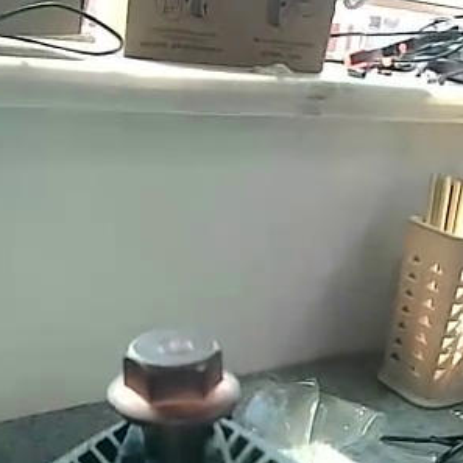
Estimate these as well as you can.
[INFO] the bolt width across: 1.5 cm.
